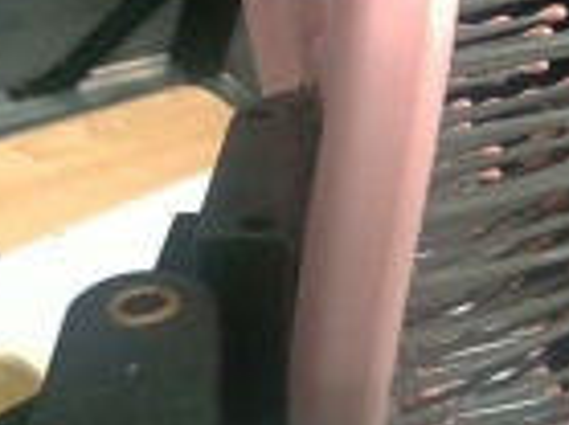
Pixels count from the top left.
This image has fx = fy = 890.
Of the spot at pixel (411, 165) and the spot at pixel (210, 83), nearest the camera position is the spot at pixel (411, 165).
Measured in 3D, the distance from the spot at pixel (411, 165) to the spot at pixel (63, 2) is 182.9 cm.
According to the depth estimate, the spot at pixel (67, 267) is 48.8 cm from the camera.
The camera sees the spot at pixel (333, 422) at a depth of 7.4 cm.
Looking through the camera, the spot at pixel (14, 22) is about 168.6 cm away.
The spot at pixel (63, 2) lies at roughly 178.7 cm from the camera.
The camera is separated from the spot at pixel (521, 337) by 8.1 cm.
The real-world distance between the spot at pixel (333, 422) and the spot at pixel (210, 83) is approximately 168.0 cm.
